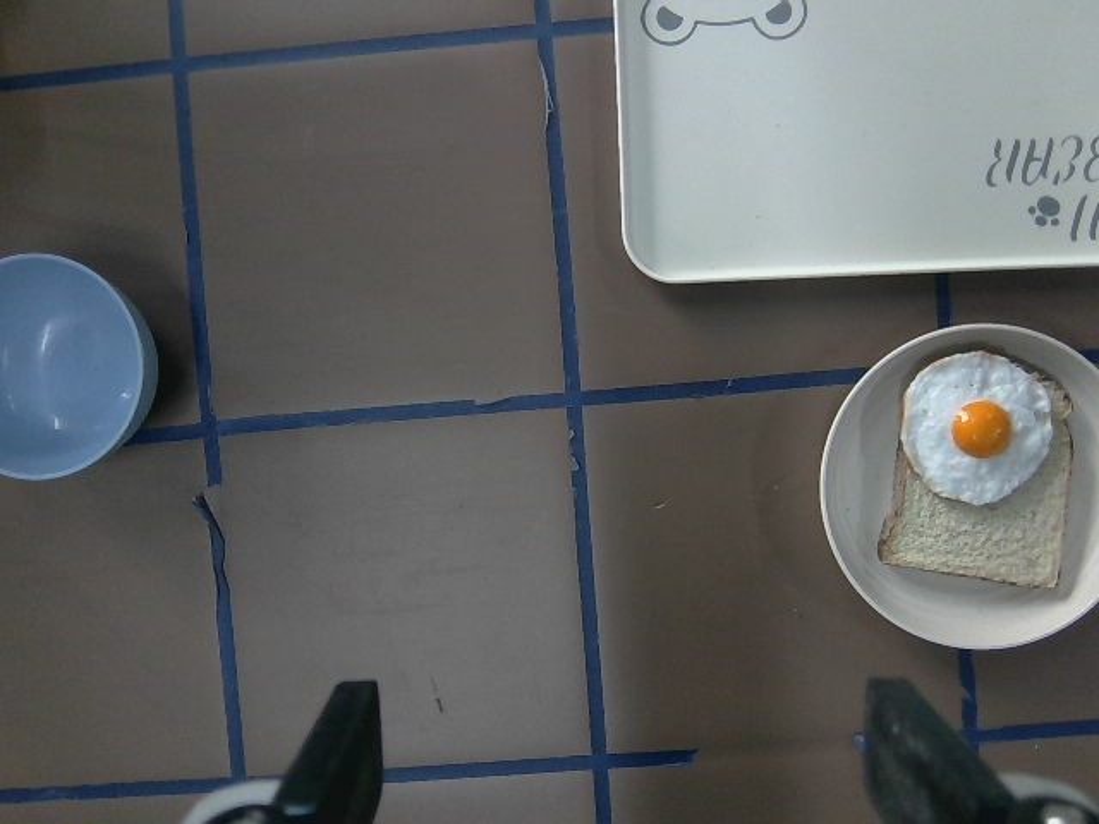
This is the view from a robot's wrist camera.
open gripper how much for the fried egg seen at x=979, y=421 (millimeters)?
It's about 90 mm across.
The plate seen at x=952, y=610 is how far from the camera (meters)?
Looks like 0.502 m.
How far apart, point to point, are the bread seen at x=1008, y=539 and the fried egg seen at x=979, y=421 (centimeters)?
Best guess: 8.0 cm.
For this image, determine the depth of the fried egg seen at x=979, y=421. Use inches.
Around 18.7 in.
